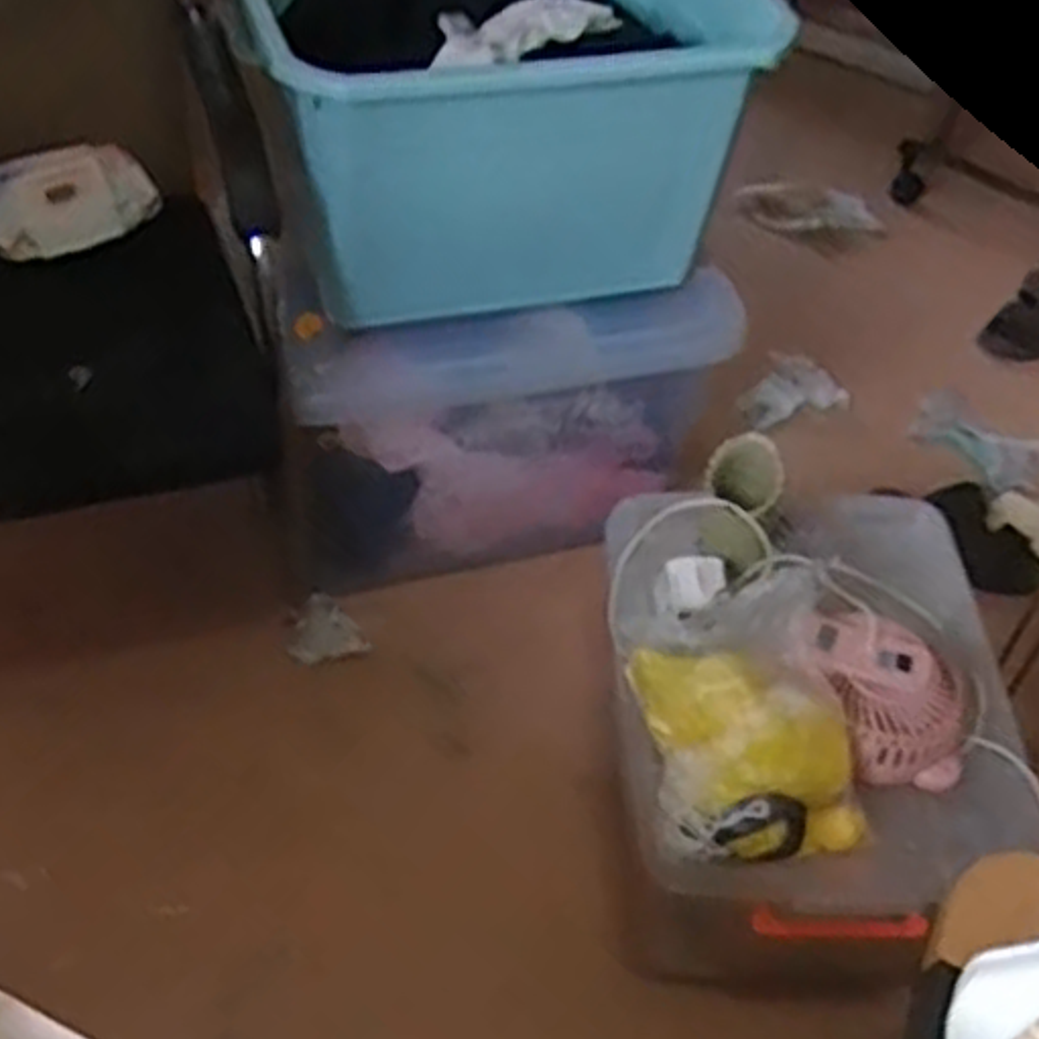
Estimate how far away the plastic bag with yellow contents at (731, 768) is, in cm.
111.4
